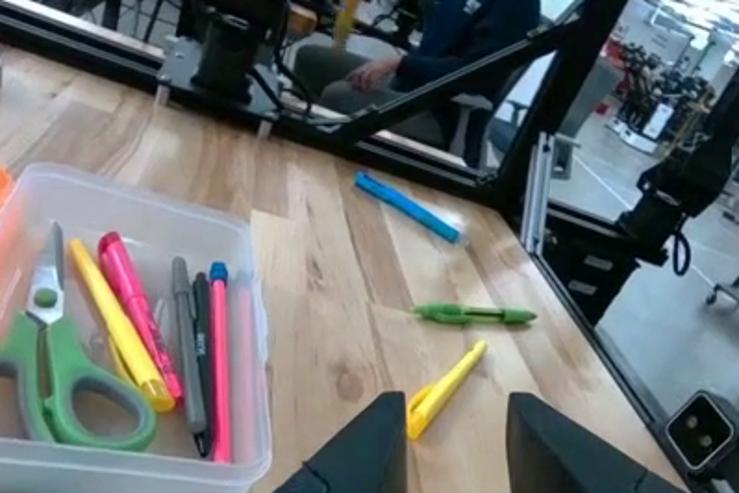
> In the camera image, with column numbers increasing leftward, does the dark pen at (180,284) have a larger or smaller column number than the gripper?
larger
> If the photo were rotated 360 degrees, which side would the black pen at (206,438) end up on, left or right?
left
